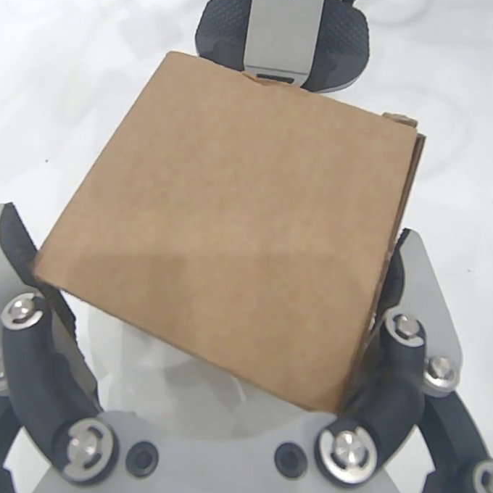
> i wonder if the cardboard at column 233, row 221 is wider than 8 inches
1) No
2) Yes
1
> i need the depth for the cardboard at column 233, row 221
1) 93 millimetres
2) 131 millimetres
1
